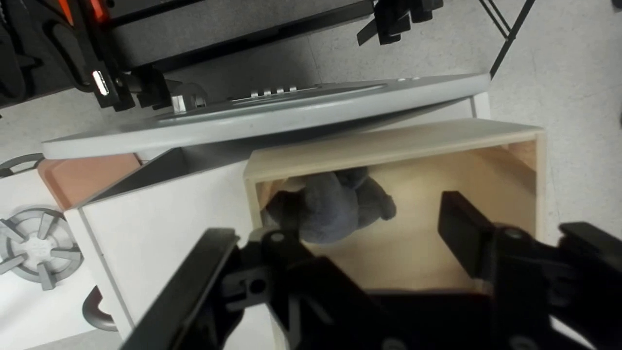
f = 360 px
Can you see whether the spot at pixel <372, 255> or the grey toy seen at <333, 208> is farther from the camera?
The spot at pixel <372, 255>.
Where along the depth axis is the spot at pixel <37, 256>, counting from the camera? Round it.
Around 60 cm.
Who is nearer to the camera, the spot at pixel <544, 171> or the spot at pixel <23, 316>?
The spot at pixel <544, 171>.
